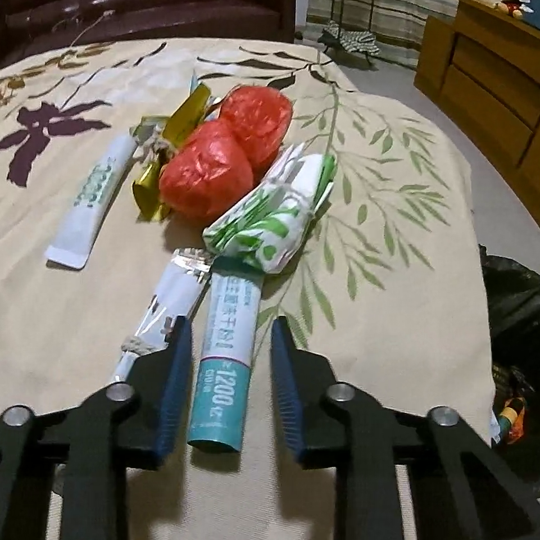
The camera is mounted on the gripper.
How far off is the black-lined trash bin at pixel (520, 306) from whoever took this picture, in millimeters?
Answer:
274 millimeters
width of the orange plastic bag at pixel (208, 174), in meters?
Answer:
0.043 meters
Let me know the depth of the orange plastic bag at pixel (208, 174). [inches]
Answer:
5.9 inches
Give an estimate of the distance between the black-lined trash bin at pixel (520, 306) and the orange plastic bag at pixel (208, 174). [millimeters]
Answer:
358 millimeters
